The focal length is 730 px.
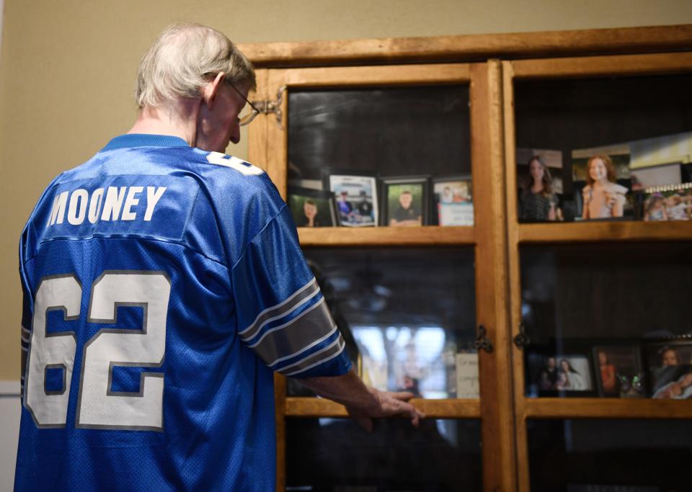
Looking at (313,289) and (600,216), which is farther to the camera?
(600,216)

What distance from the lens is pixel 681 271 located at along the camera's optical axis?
2.14 meters

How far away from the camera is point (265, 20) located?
95.0 inches

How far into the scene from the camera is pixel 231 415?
4.29 ft

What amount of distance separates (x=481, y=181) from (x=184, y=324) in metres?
1.15

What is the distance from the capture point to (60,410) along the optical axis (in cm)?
129

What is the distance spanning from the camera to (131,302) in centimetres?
127

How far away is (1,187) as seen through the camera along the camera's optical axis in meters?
2.41

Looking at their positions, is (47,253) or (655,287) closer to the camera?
(47,253)

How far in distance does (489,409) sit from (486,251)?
1.46 ft

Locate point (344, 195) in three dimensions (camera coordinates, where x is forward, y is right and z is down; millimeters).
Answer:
(2236, -5, -154)

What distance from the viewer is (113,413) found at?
125 centimetres

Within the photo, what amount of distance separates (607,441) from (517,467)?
0.27 m

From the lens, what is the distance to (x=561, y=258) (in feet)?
7.09

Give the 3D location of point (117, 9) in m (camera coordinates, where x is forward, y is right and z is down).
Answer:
(2.47, -0.77, -0.80)

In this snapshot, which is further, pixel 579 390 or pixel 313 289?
pixel 579 390

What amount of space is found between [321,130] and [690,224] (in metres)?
1.11

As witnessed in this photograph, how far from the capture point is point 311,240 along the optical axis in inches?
85.7

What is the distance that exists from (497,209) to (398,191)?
302 mm

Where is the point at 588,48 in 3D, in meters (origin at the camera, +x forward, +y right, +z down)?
(2.19, 0.72, -0.59)

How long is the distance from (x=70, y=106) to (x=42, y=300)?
1.27m
